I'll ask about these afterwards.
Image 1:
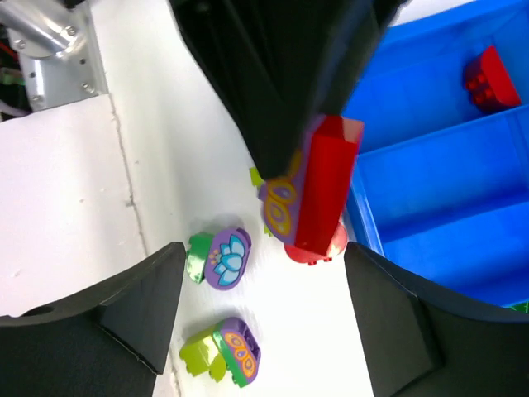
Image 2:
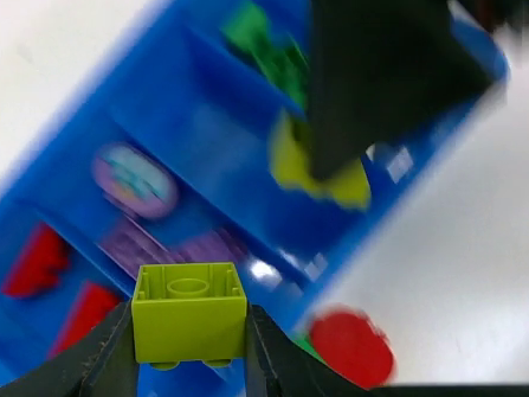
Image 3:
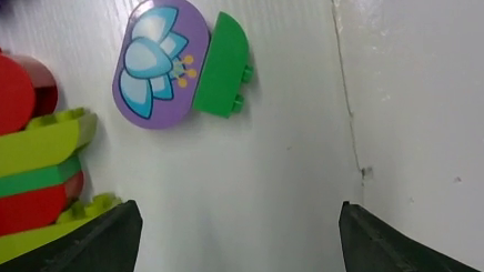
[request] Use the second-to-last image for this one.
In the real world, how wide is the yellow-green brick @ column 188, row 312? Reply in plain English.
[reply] Something like 31mm.
